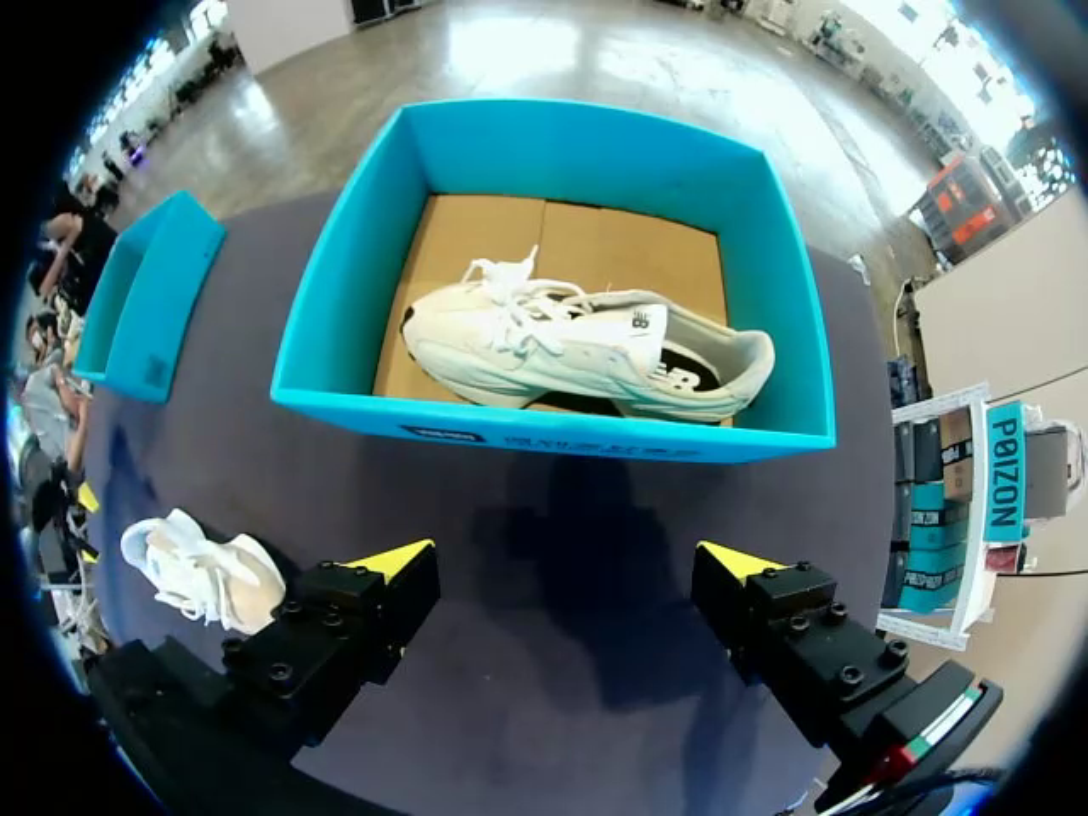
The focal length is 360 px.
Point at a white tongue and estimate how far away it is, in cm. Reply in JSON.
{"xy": [633, 330], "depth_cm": 21.7}
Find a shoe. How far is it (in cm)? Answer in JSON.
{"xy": [504, 339], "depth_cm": 23.6}
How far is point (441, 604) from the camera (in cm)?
27.9
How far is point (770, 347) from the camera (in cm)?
21.3
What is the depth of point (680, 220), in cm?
36.5
